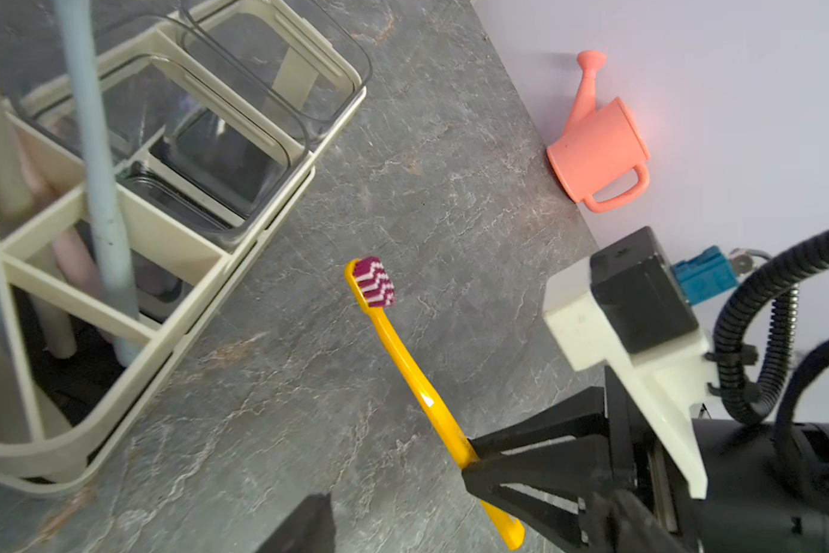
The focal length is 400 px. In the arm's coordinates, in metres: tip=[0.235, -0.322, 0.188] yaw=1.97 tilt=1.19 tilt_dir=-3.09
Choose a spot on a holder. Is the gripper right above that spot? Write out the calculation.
Holder: at (190, 257)
Going straight down, the gripper lands at: (244, 550)
Offset right in the picture ~ -0.069 m
Offset up in the picture ~ 0.079 m
Picture right, in the arm's axes = (cos(yaw), sin(yaw)) = (cos(1.97), sin(1.97)) = (-0.389, 0.921)
Picture up, in the arm's axes = (-sin(yaw), cos(yaw)) = (-0.921, -0.389)
Move = offset right * picture right + offset up * picture up = -0.069 * (-0.389, 0.921) + 0.079 * (-0.921, -0.389) = (-0.046, -0.094) m
Target = tip + move = (0.235, -0.322) + (-0.046, -0.094) = (0.189, -0.416) m
Length of the move = sqrt((-0.046)**2 + (-0.094)**2) = 0.105 m
Lined up (within 0.02 m)? 0.105 >= 0.02, so no
